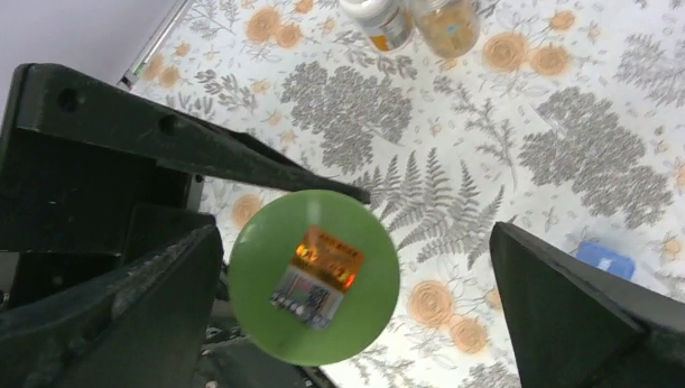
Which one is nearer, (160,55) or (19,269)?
(19,269)

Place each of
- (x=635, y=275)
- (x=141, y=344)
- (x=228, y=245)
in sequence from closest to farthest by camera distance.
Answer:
(x=141, y=344)
(x=635, y=275)
(x=228, y=245)

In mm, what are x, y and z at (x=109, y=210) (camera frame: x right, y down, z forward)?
(-87, 6, 184)

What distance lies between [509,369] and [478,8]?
328mm

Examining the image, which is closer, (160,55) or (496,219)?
(496,219)

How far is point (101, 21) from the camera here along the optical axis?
2.109 ft

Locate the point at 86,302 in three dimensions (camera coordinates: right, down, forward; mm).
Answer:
(-46, 19, 89)

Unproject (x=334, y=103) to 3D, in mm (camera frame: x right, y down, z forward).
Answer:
(-8, -94, 503)

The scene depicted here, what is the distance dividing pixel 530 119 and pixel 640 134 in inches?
3.39

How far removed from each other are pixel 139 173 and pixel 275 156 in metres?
0.057

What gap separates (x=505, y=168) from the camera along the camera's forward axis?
1.377 ft

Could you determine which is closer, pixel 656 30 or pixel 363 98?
pixel 656 30

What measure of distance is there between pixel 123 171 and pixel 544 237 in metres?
0.329

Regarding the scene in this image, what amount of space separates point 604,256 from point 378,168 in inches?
8.24

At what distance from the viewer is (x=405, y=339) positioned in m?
0.429

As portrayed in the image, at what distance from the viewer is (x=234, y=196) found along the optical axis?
1.744 ft

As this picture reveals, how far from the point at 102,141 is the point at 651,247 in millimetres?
380

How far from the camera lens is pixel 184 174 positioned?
0.739 ft

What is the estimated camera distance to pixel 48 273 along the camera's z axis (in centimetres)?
17.6

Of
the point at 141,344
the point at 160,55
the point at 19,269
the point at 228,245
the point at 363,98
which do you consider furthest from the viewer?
the point at 160,55

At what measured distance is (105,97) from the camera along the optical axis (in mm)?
161

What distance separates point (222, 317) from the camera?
0.180 meters

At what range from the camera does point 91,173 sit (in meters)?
0.177
